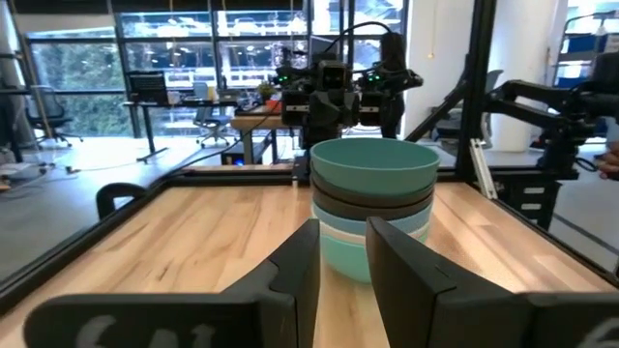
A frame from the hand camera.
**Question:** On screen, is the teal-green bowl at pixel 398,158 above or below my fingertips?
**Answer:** The teal-green bowl at pixel 398,158 appears above the fingertips in the photo.

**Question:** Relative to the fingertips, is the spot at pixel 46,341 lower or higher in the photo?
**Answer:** The spot at pixel 46,341 is lower in the photo.

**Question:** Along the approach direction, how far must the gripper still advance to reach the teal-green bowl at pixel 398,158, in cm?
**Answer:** Approximately 30.5 cm.

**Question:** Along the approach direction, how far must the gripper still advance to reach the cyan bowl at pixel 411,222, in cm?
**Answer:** Approximately 20.0 cm.

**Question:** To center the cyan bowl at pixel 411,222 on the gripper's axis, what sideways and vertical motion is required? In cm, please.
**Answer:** To center the cyan bowl at pixel 411,222 on the tool axis, the gripper moves 9.4 cm right and 10.4 cm down.

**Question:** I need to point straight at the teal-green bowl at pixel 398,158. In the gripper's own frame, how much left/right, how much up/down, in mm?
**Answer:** The in-plane displacement from the gripper axis to the teal-green bowl at pixel 398,158 amounts to 103 mm right and 63 mm down.

